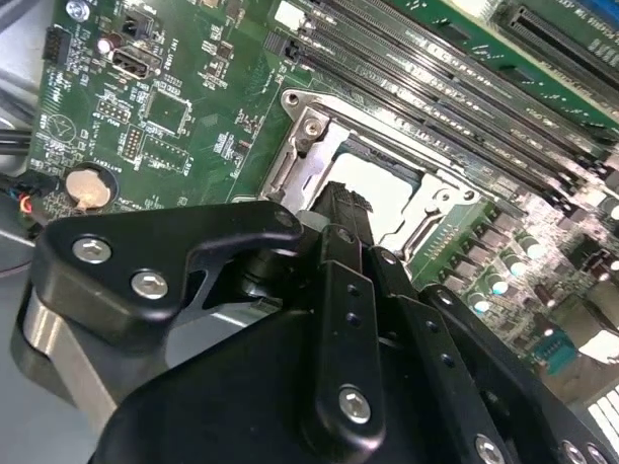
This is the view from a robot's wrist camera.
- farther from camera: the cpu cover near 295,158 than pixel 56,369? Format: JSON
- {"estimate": true}
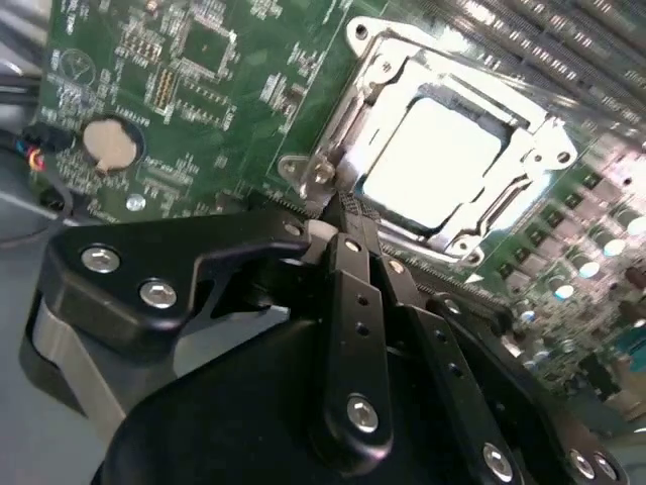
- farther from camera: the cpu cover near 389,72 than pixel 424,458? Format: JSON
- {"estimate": true}
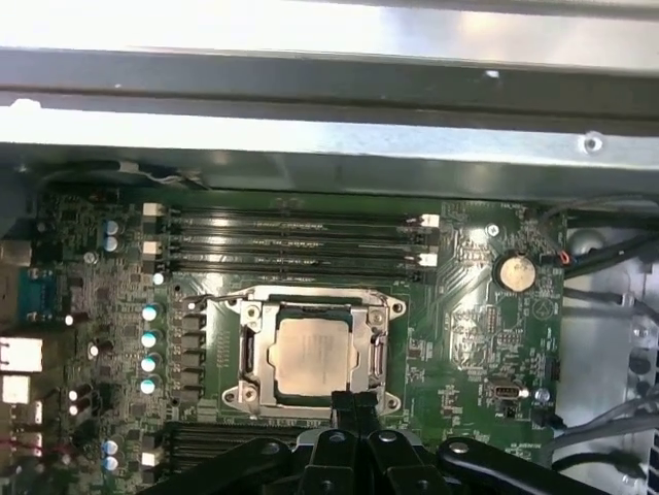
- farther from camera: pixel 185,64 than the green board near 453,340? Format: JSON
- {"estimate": false}
